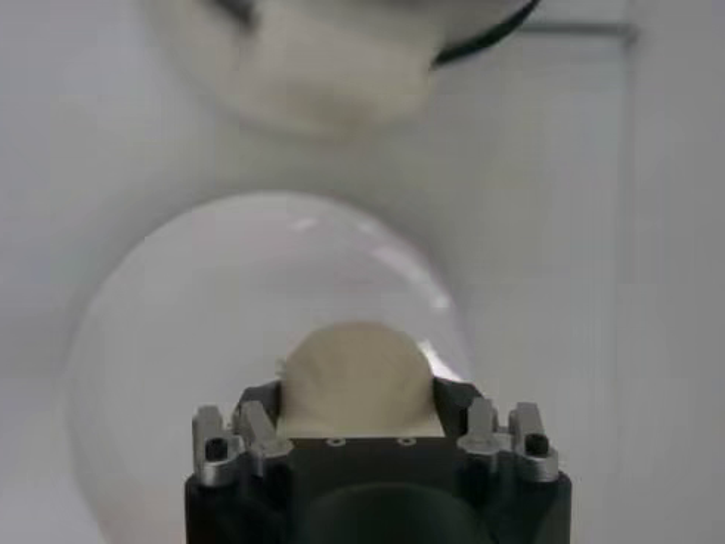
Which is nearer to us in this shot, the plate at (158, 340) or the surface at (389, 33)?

the surface at (389, 33)

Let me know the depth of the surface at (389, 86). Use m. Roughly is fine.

0.22 metres

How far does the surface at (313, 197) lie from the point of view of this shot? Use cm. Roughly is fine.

38 centimetres

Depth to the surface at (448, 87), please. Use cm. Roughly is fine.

45 centimetres

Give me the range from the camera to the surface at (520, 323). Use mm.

462 millimetres

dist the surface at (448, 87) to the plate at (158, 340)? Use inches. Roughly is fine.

13 inches

